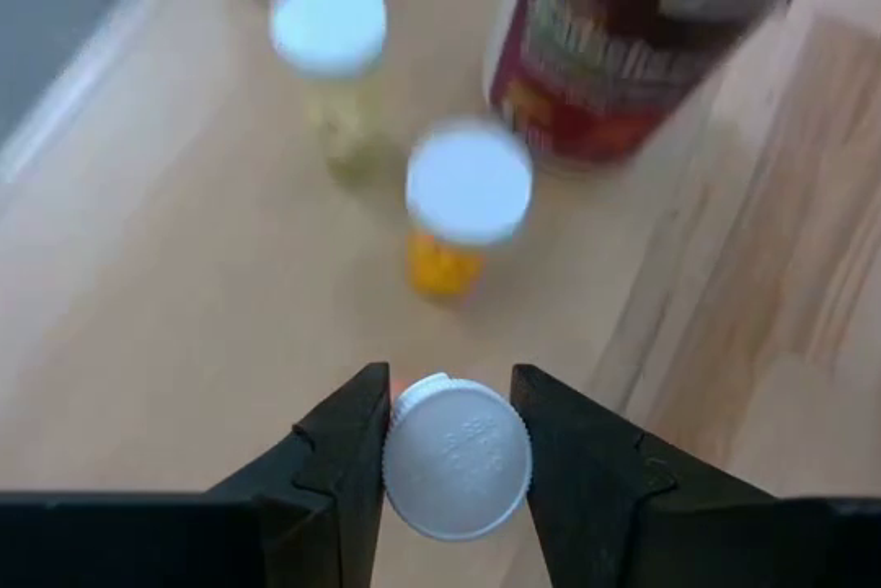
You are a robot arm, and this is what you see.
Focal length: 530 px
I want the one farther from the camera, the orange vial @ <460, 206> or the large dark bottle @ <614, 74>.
My answer is the large dark bottle.
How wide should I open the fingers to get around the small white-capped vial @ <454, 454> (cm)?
Approximately 2.3 cm.
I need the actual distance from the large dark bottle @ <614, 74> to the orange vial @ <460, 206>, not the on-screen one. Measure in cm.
They're about 5.6 cm apart.
